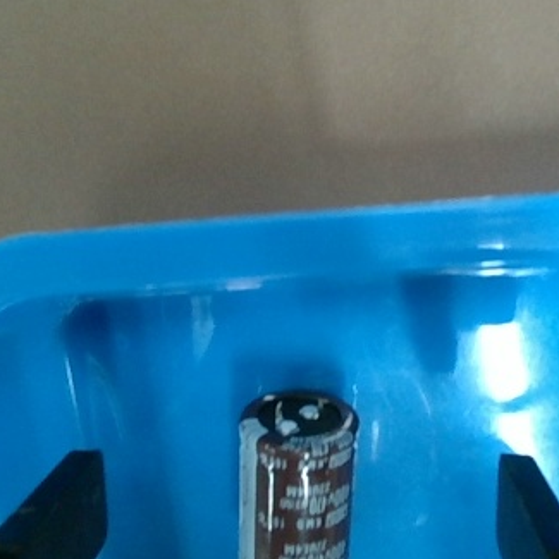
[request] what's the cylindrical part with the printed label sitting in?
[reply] a blue bin
[request] How far apart are the jaw tips and the capacitor seen at (298, 523)?
[reply] 0.3 inches
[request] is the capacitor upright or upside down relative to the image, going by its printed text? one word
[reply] Inverted
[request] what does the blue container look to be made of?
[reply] It looks like shiny molded plastic.
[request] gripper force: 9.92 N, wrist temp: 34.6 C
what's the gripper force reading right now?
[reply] The gripper force reads 9.92 N.
